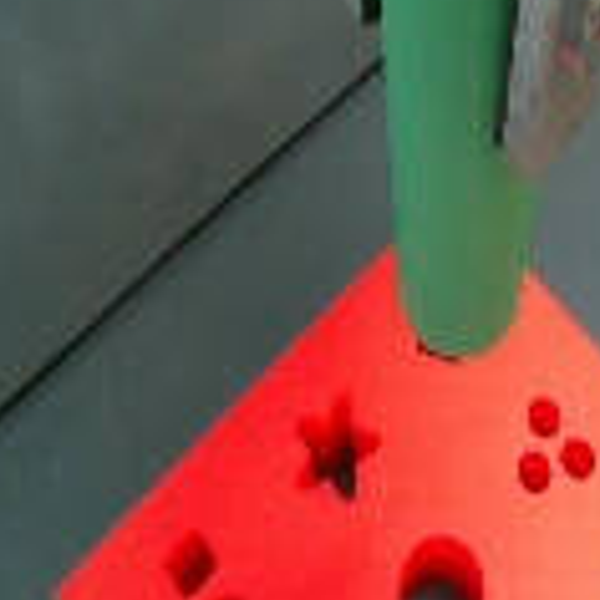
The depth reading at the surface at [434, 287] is 18cm.
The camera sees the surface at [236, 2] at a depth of 45cm.
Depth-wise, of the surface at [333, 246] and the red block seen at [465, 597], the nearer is the red block seen at [465, 597].
